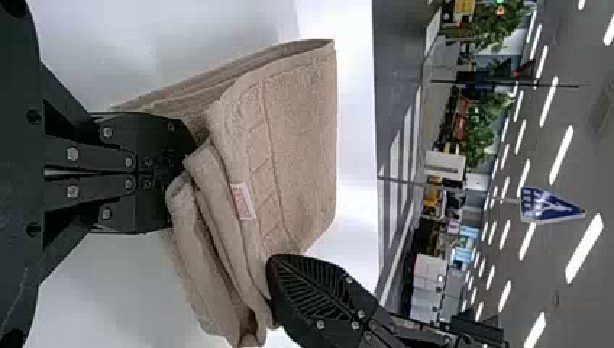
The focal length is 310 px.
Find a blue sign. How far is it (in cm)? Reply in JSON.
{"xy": [545, 208], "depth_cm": 283.0}
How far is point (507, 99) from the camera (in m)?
9.031
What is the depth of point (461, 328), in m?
4.498
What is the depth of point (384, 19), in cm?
338.9
